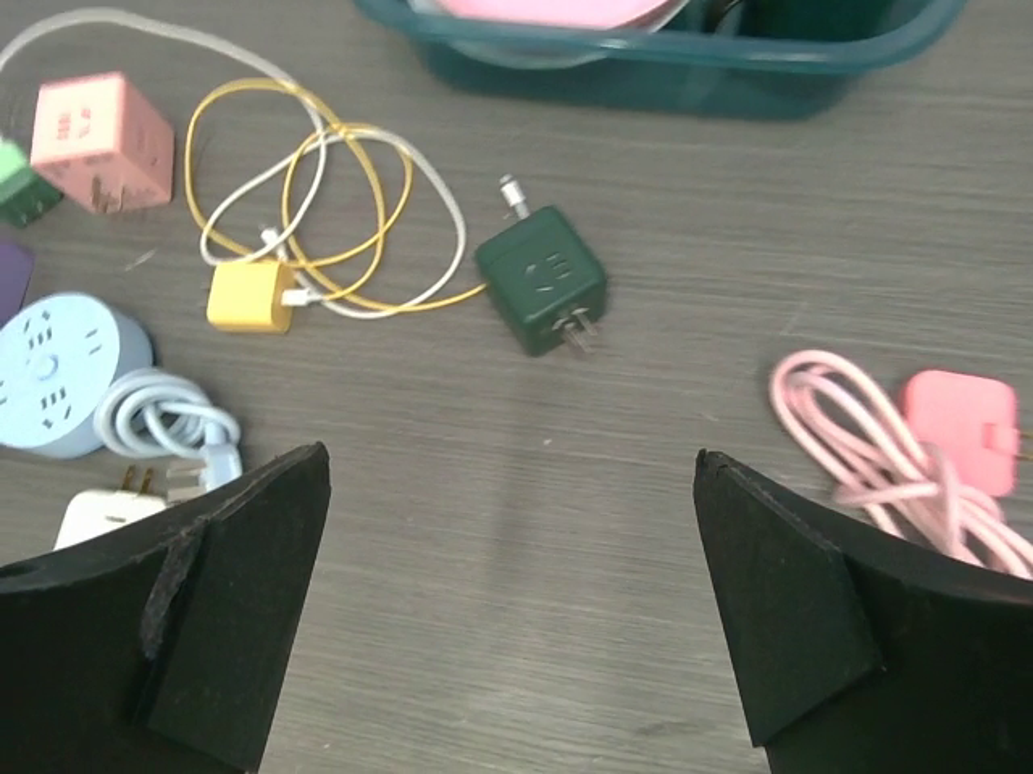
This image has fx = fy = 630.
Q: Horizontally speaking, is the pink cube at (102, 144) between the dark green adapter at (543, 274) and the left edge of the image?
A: yes
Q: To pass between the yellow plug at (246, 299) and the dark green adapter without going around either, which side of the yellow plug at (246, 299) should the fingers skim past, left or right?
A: right
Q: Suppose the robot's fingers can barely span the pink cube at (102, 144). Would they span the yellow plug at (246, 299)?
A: yes
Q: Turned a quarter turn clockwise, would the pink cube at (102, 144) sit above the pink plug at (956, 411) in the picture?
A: yes
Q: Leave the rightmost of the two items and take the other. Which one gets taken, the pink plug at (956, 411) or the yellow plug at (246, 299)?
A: the yellow plug
